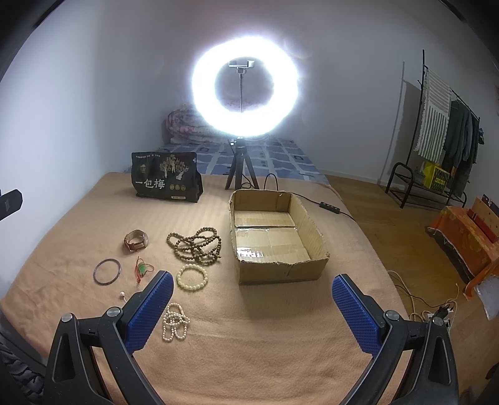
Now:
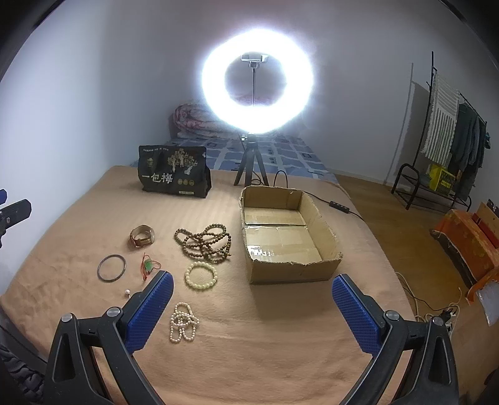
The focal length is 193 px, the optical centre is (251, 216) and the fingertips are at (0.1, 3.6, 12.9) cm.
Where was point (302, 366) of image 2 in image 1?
[291, 364]
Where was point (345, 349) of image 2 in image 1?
[335, 347]
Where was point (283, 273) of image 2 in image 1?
[271, 273]
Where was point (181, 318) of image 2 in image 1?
[173, 318]
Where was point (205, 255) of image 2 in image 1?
[196, 257]
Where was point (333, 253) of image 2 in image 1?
[320, 253]
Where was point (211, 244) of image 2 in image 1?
[202, 247]
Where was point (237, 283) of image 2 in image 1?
[227, 283]
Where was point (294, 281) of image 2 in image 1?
[282, 281]
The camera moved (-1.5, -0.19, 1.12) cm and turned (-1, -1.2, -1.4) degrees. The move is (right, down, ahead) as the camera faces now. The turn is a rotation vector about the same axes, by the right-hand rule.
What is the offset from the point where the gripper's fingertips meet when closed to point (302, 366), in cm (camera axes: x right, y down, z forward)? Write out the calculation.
Same point in image 1: (291, 364)
Lens distortion: too large to triangulate
Depth ≈ 20.3 cm
Right of the camera ≈ 7.2 cm
Down from the camera ≈ 21.3 cm
Offset = (right, down, depth) - fingertips = (7.2, 21.3, 20.3) - (0.1, 3.6, 12.9) = (7.1, 17.7, 7.4) cm
Between the fingers? no
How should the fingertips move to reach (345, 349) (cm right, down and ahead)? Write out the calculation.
Same point in image 1: (335, 347)
Lens distortion: too large to triangulate
Depth ≈ 22.1 cm
Right of the camera ≈ 14.8 cm
Down from the camera ≈ 20.8 cm
Offset = (right, down, depth) - fingertips = (14.8, 20.8, 22.1) - (0.1, 3.6, 12.9) = (14.7, 17.2, 9.2) cm
Between the fingers? no
